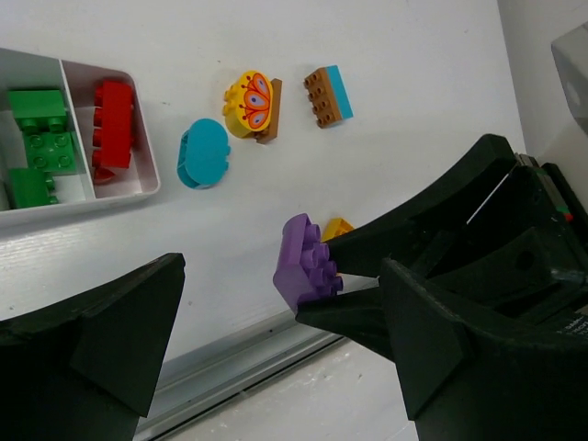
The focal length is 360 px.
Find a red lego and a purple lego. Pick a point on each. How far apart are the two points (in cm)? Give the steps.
Red lego: pixel (113, 98), depth ≈ 26.2 cm
Purple lego: pixel (305, 276), depth ≈ 17.4 cm
Difference in the image plane ≈ 18.1 cm
Depth difference = 26.2 - 17.4 = 8.8 cm
Total distance = √(difference in the image plane² + depth difference²) = √(18.1² + 8.8²) = 20.1 cm
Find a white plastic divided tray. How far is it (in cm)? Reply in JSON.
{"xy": [23, 71], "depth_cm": 22.9}
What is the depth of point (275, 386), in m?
0.39
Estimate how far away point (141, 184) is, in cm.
30.7
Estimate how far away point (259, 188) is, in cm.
39.6
